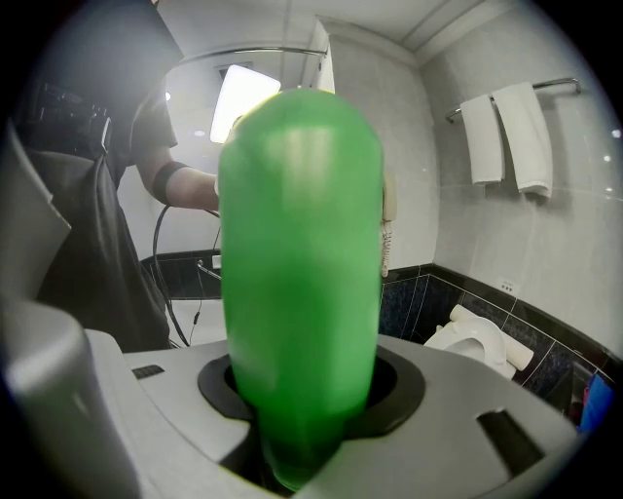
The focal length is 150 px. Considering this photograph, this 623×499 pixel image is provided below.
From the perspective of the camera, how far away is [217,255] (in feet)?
3.903

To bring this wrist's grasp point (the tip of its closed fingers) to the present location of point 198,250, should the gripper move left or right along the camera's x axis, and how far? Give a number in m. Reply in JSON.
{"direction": "left", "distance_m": 1.031}

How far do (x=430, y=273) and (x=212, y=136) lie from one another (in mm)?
1392

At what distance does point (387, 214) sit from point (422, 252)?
35.4 cm

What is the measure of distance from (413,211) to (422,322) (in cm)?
67.2

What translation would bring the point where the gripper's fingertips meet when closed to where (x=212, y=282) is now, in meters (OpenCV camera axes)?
(-0.942, 0.232, 1.114)

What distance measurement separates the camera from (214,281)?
122.3 centimetres

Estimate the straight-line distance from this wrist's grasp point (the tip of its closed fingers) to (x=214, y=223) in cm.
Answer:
136.0

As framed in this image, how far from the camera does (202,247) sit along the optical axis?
1.141 m

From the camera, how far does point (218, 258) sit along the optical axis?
3.927ft

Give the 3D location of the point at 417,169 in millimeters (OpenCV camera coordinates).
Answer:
(480, -382, 539)

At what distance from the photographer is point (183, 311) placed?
104.8 cm

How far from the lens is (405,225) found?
58.9 centimetres

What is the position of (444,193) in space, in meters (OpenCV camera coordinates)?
(0.661, -0.295, 0.562)

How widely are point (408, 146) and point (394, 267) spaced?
1.841 feet

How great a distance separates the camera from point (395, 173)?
524mm

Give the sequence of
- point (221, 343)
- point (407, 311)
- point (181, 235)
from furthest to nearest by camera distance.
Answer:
point (181, 235) > point (407, 311) > point (221, 343)

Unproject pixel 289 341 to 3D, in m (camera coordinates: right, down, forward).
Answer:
(-0.008, 0.031, 0.046)

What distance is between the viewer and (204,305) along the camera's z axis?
3.839 ft

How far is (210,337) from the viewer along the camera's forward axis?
2.832 ft

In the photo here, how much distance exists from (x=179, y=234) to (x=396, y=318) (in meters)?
1.794

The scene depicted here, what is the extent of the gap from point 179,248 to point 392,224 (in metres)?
1.650

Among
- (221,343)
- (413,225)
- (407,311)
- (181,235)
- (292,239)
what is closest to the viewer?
(292,239)

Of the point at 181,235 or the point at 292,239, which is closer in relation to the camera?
the point at 292,239

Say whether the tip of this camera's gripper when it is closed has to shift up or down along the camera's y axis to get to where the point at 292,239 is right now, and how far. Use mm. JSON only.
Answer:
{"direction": "up", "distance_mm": 57}

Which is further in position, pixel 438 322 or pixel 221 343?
pixel 438 322

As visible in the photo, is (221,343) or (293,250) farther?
(221,343)
